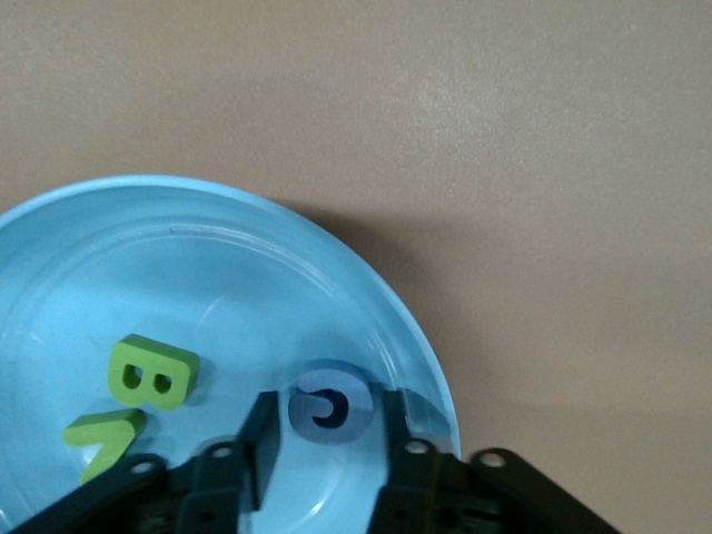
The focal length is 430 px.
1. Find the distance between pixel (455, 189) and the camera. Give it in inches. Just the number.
5.9
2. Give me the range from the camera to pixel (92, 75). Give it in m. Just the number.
0.150
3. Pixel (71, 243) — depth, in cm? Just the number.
15.2
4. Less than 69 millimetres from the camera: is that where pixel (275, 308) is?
no
